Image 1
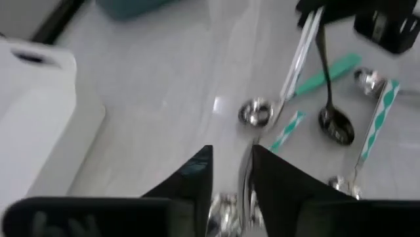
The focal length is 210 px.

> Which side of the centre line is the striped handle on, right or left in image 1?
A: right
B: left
A: right
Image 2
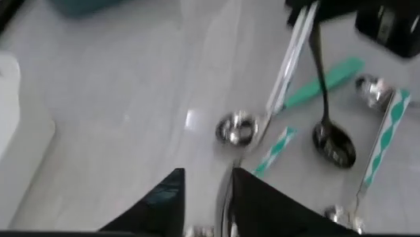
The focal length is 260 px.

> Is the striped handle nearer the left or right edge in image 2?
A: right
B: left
A: right
